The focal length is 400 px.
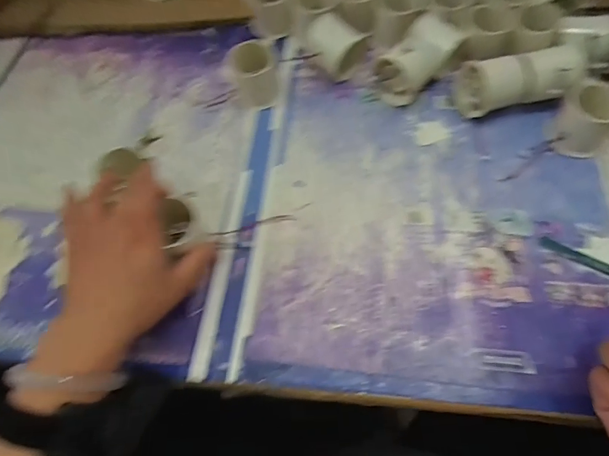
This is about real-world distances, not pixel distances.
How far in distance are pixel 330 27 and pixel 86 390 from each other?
408 mm

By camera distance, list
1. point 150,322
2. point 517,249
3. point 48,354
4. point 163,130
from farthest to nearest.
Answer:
1. point 163,130
2. point 517,249
3. point 150,322
4. point 48,354

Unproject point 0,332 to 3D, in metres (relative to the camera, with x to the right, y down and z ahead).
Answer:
(-0.271, 0.093, 0.371)

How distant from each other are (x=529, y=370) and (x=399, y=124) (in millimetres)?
273

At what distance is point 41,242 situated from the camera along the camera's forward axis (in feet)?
1.342

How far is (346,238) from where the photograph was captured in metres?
0.383

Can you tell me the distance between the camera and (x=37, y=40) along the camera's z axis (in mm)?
564

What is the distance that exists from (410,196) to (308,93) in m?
0.173

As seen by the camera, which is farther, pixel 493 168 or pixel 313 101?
pixel 313 101

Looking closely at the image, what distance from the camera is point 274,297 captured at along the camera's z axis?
360 millimetres

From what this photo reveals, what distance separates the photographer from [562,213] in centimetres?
37.7

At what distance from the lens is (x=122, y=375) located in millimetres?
293

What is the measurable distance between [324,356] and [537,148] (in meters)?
0.300

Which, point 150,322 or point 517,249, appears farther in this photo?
point 517,249

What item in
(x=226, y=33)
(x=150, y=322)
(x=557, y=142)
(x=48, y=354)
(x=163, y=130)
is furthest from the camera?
(x=226, y=33)

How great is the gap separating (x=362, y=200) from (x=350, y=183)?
0.96 inches

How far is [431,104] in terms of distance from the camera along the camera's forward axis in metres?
0.449

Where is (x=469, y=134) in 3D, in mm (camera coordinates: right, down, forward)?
(182, -103, 431)

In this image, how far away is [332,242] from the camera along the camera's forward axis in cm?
38.1

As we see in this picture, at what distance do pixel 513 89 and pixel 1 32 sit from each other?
666 millimetres

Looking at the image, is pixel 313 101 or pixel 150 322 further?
pixel 313 101

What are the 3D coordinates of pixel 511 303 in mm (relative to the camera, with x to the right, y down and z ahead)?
(181, 66, 341)

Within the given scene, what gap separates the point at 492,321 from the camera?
33.3 centimetres
